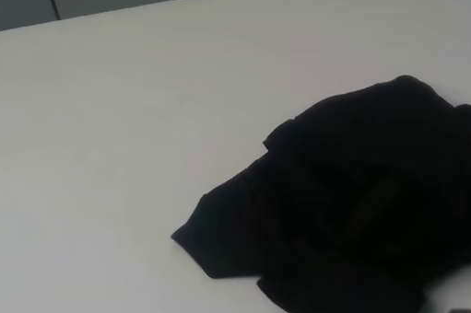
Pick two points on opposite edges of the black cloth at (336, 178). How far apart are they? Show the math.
Physical size: about 16.3 cm
Edges: (284, 123), (432, 281)
Size in the image = sqrt((432 - 284)^2 + (281 - 123)^2) = 216 px
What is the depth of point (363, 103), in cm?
49.6
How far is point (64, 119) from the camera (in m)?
0.553
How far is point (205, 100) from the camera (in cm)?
56.5
